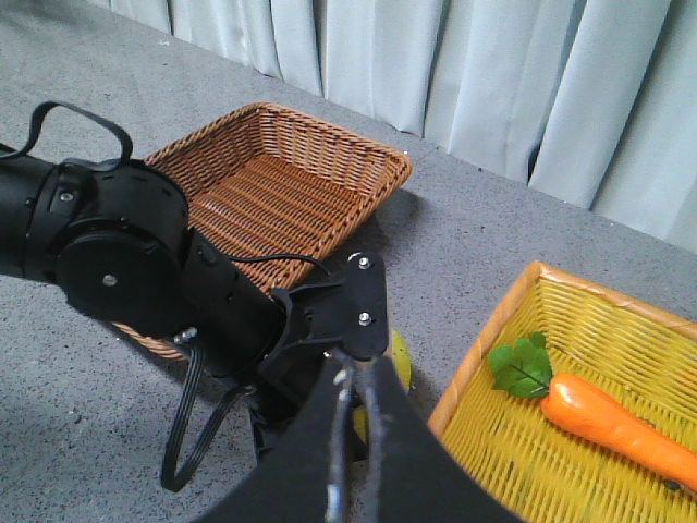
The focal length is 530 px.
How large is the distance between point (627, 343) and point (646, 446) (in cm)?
8.9

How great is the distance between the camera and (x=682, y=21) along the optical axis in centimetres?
49.5

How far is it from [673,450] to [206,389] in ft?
1.146

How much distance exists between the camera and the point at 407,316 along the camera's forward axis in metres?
0.505

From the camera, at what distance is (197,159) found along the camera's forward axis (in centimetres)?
60.5

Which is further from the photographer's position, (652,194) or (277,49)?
(277,49)

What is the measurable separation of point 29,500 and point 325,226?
0.346m

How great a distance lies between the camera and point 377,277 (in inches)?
12.12

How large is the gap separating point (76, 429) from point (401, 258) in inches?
12.96

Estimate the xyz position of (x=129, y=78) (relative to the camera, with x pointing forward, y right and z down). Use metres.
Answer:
(0.838, -0.349, -0.267)

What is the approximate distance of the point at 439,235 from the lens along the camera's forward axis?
23.28 inches

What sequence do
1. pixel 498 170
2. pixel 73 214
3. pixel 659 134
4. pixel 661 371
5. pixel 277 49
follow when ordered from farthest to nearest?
1. pixel 277 49
2. pixel 498 170
3. pixel 659 134
4. pixel 661 371
5. pixel 73 214

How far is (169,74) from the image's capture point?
2.792 feet

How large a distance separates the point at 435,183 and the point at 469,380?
1.084 feet

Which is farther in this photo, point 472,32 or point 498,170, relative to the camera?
point 498,170

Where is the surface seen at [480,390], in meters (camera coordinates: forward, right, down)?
(0.395, 0.095, 0.104)

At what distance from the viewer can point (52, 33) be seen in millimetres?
957

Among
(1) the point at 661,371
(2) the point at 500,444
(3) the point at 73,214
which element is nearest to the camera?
(3) the point at 73,214

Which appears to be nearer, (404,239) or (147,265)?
(147,265)

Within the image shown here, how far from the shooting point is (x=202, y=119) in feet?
2.475

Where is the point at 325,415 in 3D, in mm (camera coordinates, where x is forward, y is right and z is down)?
(87, -5, 27)

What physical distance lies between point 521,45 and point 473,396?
37.0cm

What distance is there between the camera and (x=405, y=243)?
0.580 m
